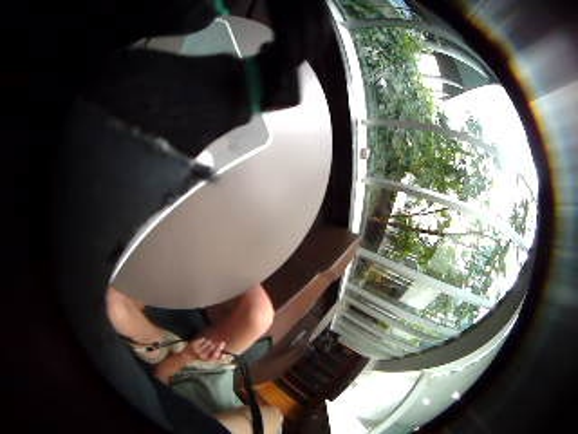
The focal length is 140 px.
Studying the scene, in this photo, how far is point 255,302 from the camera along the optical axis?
1.467ft

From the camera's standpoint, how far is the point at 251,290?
0.485 metres
